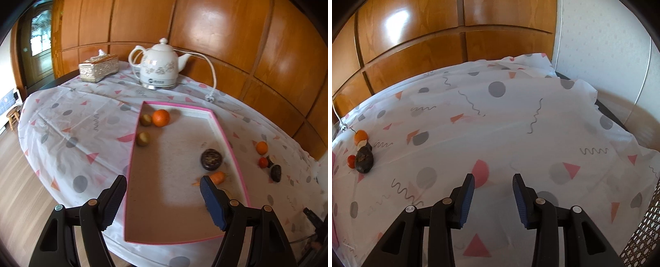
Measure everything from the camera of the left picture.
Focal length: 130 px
For the log: distance between the carrot @ [217, 178] and the dark round fruit @ [211, 159]?
Answer:
approx. 36 millimeters
For the log: distance between the white ceramic kettle @ [160, 67] and the silver tissue box @ [98, 67]?
Answer:
approx. 266 millimeters
For the log: distance between the point at [154, 135] and the pink-rimmed tray @ [170, 171]?
Answer:
approx. 86 millimeters
